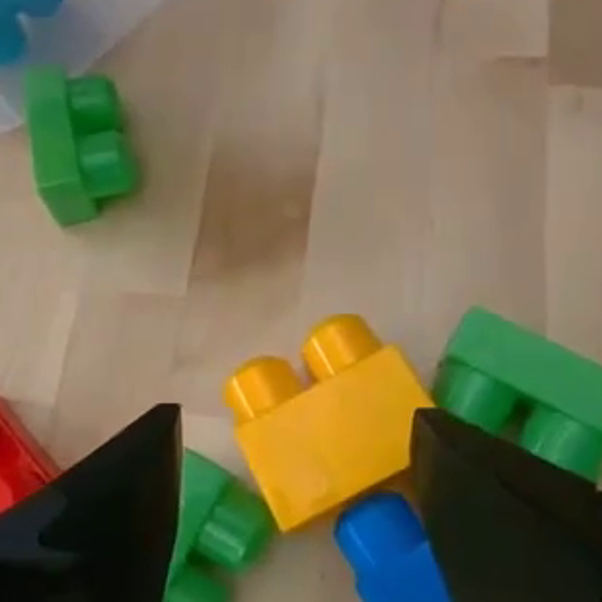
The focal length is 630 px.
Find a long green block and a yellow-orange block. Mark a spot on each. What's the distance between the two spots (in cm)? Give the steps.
Long green block: pixel (505, 371), depth: about 20.4 cm
Yellow-orange block: pixel (324, 431), depth: about 20.9 cm
Gap in the image plane: about 6.2 cm
Depth gap = 20.9 - 20.4 = 0.5 cm
Straight-line distance = sqrt(gap in the image plane^2 + depth gap^2) = sqrt(6.2^2 + 0.5^2) = 6.2 cm
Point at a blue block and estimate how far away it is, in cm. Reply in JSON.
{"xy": [380, 534], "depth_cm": 19.9}
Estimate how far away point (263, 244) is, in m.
0.267
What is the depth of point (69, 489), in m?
0.073
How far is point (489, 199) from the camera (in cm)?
25.5
